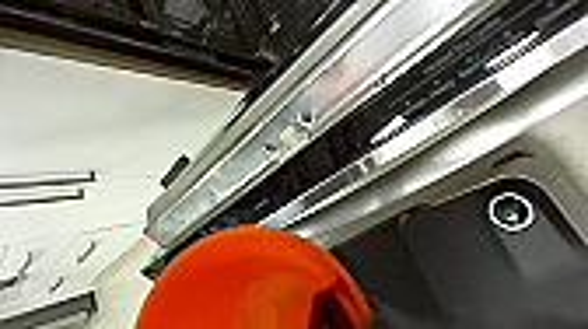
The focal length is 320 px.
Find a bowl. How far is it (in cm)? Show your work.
Location: (250, 281)
Endpoints: (162, 276), (348, 276)
Apparent span = 348 − 162 = 186 px
Actual span ≈ 7.8 cm
Depth = focal length × actual span ÷ apparent span = 320 × 7.8 ÷ 186 = 13.4 cm
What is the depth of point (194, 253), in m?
0.135
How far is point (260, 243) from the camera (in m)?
0.130
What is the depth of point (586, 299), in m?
0.414
